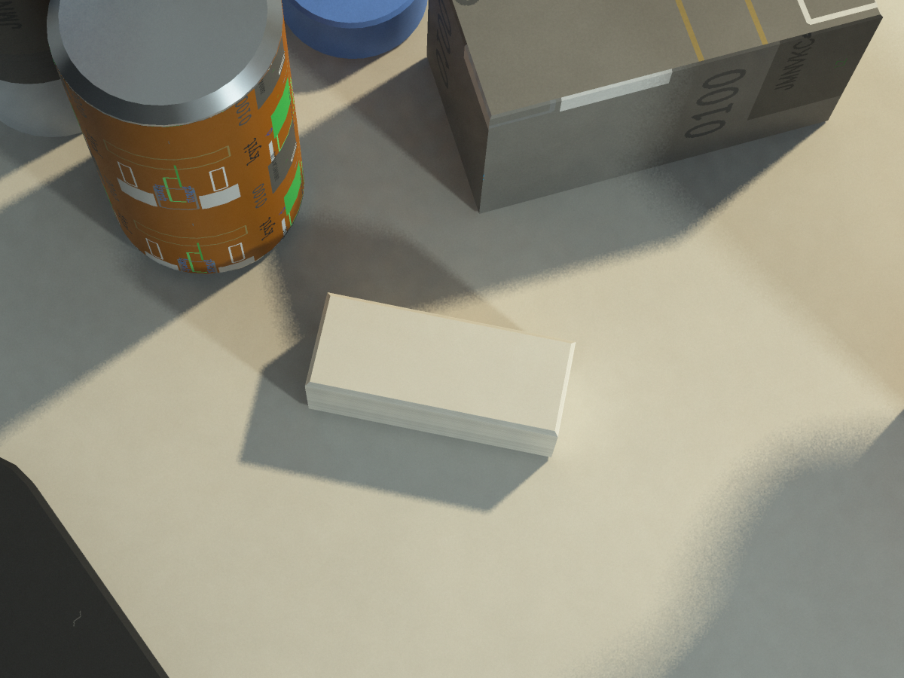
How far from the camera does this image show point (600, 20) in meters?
0.533

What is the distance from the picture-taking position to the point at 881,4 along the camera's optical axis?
62.3 centimetres

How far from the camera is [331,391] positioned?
542mm

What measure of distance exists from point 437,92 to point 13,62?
0.486ft

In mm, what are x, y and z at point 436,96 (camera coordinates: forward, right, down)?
(605, -5, -86)

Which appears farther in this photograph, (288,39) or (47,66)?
(288,39)

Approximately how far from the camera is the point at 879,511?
0.561 meters

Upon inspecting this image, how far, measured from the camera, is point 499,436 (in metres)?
0.551

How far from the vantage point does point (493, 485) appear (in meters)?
0.560

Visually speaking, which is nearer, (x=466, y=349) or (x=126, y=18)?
(x=126, y=18)

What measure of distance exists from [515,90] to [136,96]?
12.0 centimetres

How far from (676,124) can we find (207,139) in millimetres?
168

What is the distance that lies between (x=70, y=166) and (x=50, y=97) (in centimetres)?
3.2

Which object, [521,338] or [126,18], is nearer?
[126,18]

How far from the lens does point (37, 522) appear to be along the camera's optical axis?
54.2cm

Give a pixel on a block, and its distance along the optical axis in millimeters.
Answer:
(439,374), 543 millimeters

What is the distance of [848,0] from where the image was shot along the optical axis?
1.763 ft

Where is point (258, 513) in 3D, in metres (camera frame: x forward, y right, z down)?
(0.555, -0.063, 0.057)
